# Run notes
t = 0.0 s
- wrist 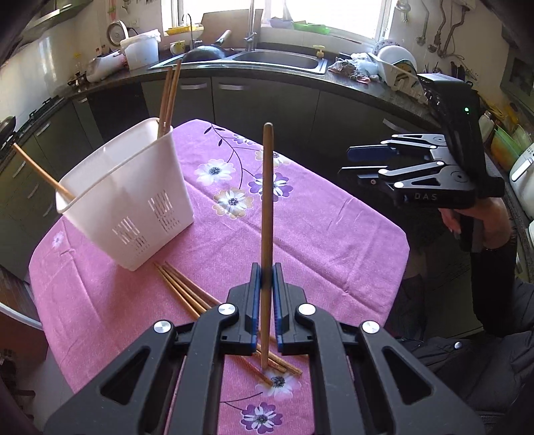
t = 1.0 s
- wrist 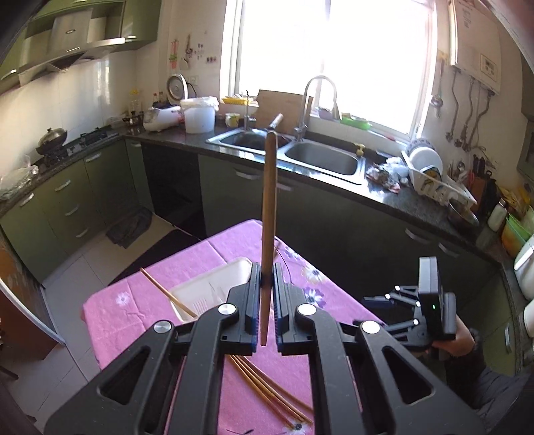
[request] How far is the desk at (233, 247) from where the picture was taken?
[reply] About 56.5 centimeters.
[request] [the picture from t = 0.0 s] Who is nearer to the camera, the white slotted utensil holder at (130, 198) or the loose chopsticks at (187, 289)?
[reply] The white slotted utensil holder is nearer.
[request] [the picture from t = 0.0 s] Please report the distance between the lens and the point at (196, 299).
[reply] It's about 23.4 centimeters away.
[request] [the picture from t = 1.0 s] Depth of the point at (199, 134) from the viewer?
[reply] Around 114.3 centimeters.
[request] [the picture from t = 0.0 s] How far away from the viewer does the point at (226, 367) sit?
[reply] 19.1 centimeters from the camera.
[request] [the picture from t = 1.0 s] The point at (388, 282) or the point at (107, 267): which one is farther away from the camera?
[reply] The point at (107, 267), by depth.
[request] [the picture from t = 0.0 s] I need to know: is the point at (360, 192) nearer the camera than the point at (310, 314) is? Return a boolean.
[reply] false
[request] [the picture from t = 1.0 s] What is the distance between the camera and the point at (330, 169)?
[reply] It's roughly 109.9 centimeters from the lens.
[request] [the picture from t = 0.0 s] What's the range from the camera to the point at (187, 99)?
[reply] About 72.1 centimeters.
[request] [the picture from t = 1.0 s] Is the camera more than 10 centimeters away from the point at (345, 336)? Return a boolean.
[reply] false
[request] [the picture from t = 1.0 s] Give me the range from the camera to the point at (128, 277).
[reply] Roughly 43.5 centimeters from the viewpoint.
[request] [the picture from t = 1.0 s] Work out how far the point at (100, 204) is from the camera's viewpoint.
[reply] The camera is 129.0 centimeters from the point at (100, 204).
